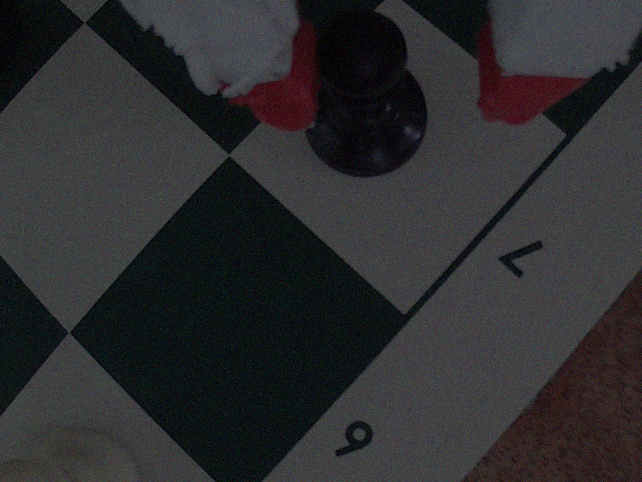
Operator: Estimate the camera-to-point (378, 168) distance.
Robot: about 13.3 cm
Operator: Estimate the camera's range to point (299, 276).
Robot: about 13.4 cm
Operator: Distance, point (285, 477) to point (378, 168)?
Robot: about 4.8 cm
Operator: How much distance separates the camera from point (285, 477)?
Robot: about 12.8 cm
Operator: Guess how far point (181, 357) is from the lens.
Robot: about 13.3 cm
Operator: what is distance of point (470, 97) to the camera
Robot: about 13.8 cm
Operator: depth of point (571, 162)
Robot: about 13.4 cm
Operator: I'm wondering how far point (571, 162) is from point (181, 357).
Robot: about 6.6 cm
